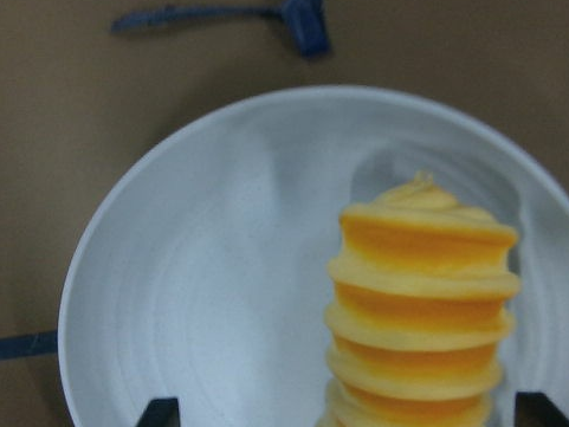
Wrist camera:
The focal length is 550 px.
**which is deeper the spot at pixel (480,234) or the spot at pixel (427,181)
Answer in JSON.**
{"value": "spot at pixel (427,181)"}

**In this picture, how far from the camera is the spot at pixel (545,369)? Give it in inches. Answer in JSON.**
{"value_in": 8.2}

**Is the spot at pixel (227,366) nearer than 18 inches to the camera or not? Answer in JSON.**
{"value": true}

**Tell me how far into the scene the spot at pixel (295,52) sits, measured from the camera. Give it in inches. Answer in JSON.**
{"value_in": 7.7}

